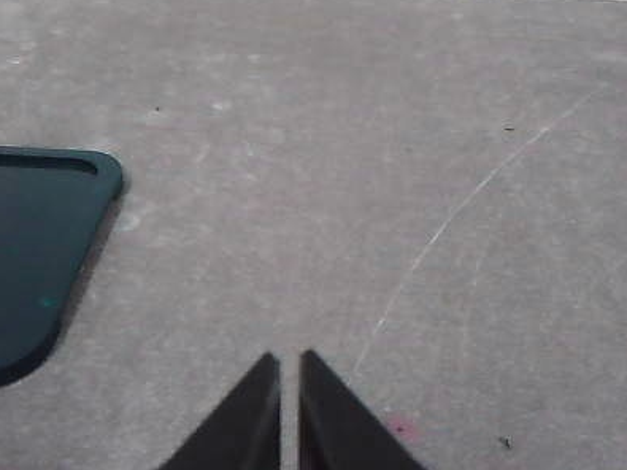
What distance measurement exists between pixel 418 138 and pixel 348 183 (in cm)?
7.2

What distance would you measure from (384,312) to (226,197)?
4.38 inches

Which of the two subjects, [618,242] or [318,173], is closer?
[618,242]

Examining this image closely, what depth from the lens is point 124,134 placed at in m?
0.416

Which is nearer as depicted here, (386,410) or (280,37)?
(386,410)

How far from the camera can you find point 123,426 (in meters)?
0.250

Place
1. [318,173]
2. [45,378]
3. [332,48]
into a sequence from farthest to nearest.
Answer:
[332,48] → [318,173] → [45,378]

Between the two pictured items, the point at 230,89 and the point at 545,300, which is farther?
the point at 230,89

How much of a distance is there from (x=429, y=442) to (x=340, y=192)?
0.161 m

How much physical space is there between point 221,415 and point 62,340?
7.95 inches

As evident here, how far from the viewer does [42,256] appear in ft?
1.032

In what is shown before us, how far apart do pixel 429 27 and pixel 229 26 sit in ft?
0.548

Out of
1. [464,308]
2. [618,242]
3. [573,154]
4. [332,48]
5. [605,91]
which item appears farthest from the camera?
[332,48]

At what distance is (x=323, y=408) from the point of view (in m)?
0.100

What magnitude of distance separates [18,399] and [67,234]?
0.308ft

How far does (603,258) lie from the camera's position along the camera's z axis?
352 mm

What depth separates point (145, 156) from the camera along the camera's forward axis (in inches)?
15.65

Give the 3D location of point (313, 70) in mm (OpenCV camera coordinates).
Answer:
(0, -119, 511)

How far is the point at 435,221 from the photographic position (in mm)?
366

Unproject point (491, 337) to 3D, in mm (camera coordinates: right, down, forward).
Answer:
(73, 42, 301)

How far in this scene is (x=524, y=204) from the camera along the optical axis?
386mm

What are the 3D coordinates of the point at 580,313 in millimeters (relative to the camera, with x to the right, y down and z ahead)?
(115, 34, 317)

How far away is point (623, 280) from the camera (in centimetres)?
33.9
